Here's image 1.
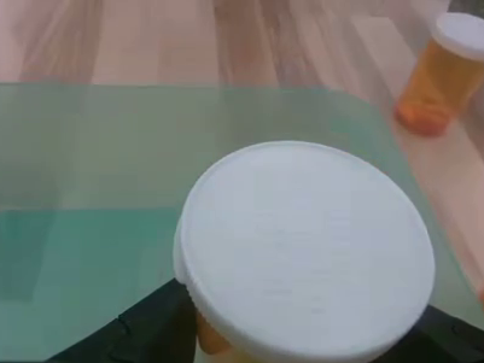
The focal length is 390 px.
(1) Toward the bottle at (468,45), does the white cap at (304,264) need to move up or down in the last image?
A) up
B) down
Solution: A
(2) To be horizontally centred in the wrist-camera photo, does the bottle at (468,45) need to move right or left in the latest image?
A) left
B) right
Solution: A
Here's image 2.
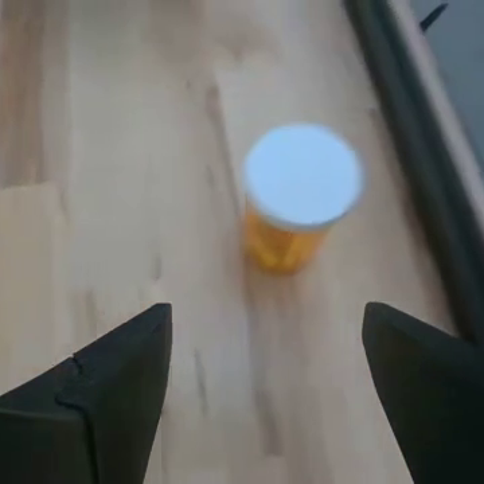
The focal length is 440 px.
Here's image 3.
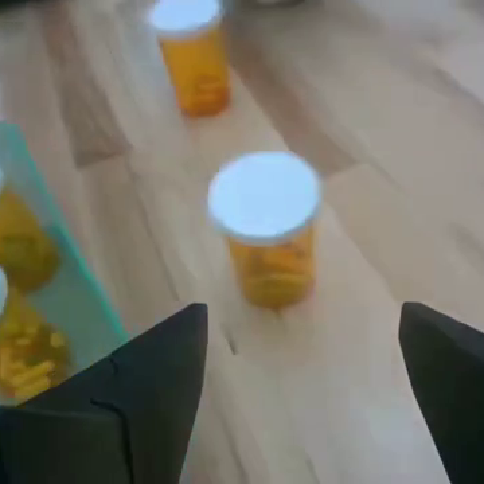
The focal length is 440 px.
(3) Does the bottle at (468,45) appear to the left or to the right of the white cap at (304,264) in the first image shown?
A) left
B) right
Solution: B
